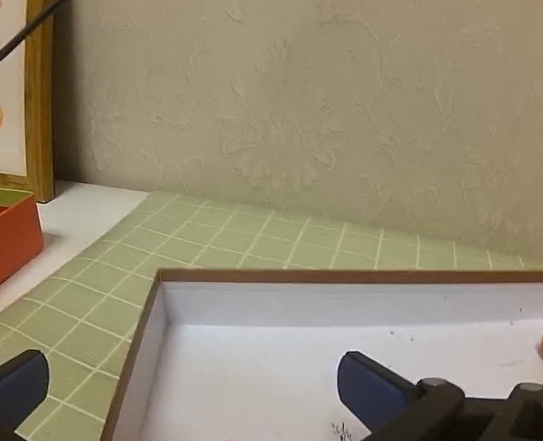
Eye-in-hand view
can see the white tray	true
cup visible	false
